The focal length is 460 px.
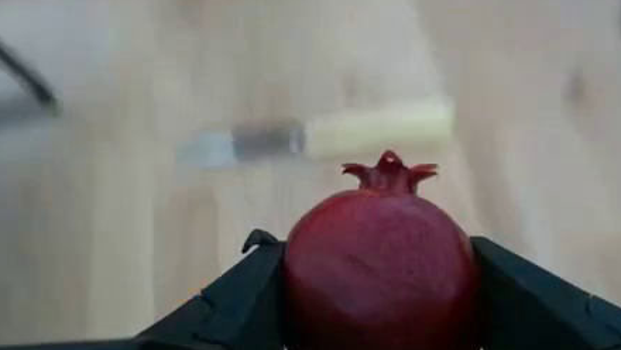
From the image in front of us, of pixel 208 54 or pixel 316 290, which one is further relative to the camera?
pixel 208 54

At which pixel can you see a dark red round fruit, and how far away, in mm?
[380,285], 80 mm

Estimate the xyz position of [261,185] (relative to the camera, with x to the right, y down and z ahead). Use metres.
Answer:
(-0.035, 0.008, 0.339)

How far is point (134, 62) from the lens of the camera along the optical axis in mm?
404

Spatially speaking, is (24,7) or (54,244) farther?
(24,7)

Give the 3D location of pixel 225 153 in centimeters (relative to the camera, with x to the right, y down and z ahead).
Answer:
(-6.5, -1.7, 35.5)

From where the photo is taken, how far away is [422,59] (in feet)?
1.192

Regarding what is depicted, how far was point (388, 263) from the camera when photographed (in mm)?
82

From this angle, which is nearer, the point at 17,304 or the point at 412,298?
the point at 412,298

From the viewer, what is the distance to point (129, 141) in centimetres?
37.2

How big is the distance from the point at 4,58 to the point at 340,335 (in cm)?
36.4

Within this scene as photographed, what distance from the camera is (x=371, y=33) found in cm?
38.1

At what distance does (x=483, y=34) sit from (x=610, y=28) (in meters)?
0.101

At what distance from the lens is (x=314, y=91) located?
366 mm

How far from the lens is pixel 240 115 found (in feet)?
1.204

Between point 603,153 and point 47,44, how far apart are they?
473mm

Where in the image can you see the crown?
(387, 175)

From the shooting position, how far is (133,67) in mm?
402

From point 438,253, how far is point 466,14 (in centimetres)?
34.5
